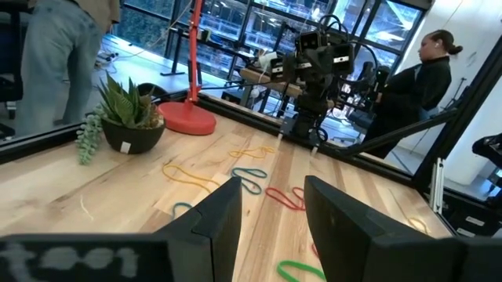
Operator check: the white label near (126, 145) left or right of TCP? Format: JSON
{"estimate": "left"}
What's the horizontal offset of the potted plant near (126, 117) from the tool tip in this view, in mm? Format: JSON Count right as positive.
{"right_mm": -203}
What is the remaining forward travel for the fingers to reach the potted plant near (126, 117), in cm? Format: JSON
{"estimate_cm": 28.0}
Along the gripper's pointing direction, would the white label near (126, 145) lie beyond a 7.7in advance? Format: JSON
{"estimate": true}
